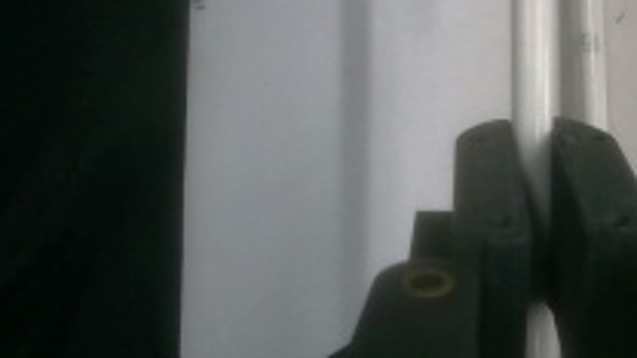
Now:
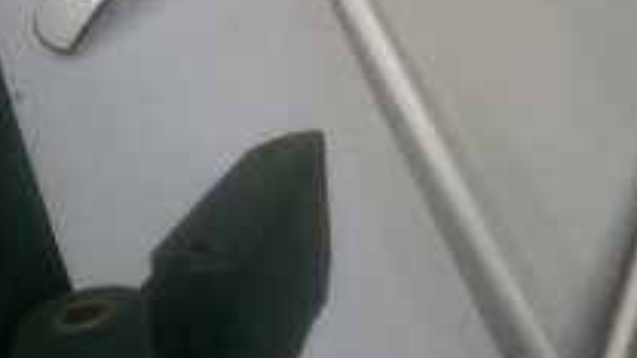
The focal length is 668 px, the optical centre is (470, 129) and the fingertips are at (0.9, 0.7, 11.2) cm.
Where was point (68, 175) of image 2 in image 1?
[223, 120]
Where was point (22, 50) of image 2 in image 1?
out of view
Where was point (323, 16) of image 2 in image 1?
[549, 78]
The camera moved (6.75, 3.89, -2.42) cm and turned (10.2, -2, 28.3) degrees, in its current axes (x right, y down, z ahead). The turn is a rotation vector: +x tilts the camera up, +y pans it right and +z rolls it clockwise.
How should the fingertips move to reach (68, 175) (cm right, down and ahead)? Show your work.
In image 1: (223, 120)
Lens distortion: small
Without the rotation = (223, 120) rotated by (-10.2, 2, -28.3) degrees = (296, 350)
Shift in x = 296 − 68 = 228 px
Pixels from centre = 296 − 470 = -174 px
Depth = (focal length × move right − pixels from centre × move ahead) ÷ shift = (668 × 6.75 − (-174) × (-2.42)) ÷ 228 = (4509 − 421.08) ÷ 228 = 4087.92 ÷ 228 = 17.9 cm
Right of the camera = (x − centre x) × depth ÷ focal length = (68 − 470) × 17.9 ÷ 668 = -10.8 cm
Down from the camera = (y − centre y) × depth ÷ focal length = (175 − 129) × 17.9 ÷ 668 = 1.2 cm
From the fingertips = (right, down, depth) − fingertips = (-10.8, 1.2, 17.9) − (0.9, 0.7, 11.2) = (-11.7, 0.5, 6.7) cm
Between the fingers? no
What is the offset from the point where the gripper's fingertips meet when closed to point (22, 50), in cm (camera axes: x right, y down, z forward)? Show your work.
In image 1: out of view, so can't triangulate
Depth ≈ 18.9 cm
Right of the camera = (x − centre x) × depth ÷ focal length = (22 − 470) × 18.9 ÷ 668 = -12.7 cm
Down from the camera = (y − centre y) × depth ÷ focal length = (50 − 129) × 18.9 ÷ 668 = -2.2 cm
From the fingertips = (right, down, depth) − fingertips = (-12.7, -2.2, 18.9) − (0.9, 0.7, 11.2) = (-13.6, -2.9, 7.7) cm
Between the fingers? no
